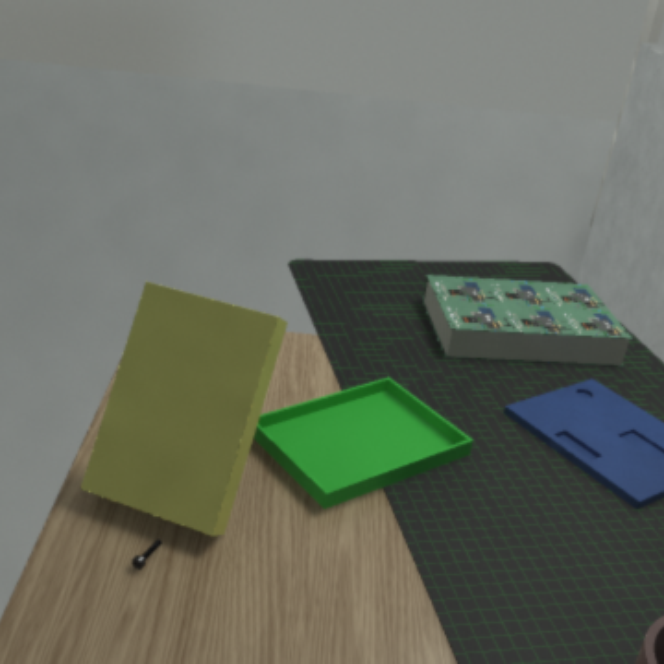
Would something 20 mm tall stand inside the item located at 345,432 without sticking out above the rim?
No.

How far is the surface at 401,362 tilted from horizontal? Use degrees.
0 degrees.

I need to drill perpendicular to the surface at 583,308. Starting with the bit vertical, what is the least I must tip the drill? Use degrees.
0 degrees.

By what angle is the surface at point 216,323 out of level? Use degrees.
55 degrees.

